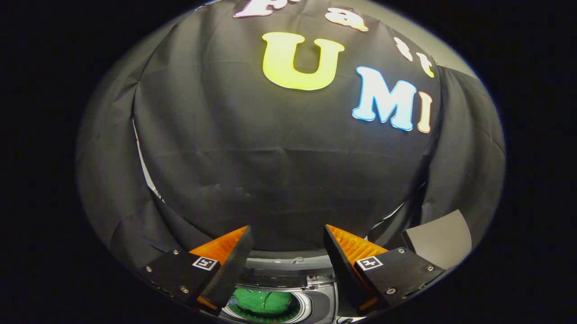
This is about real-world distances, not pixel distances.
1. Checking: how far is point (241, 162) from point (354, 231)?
Straight line: 97.6cm.
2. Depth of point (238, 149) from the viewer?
52.3cm or so.
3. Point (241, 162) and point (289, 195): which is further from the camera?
Point (289, 195) is the farther one.
